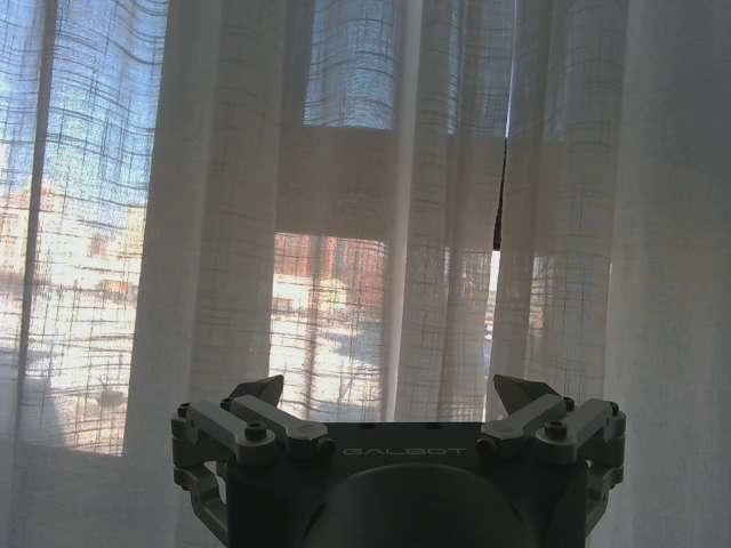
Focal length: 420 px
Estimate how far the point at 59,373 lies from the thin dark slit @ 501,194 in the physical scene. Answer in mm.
My estimate is 1208 mm.
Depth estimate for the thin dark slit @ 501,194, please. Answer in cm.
It's roughly 105.6 cm from the lens.
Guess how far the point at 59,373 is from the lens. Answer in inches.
Close to 40.8 in.
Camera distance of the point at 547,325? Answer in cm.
93.4 cm, roughly.
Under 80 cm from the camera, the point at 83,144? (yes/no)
no
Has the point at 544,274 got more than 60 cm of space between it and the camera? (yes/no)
yes
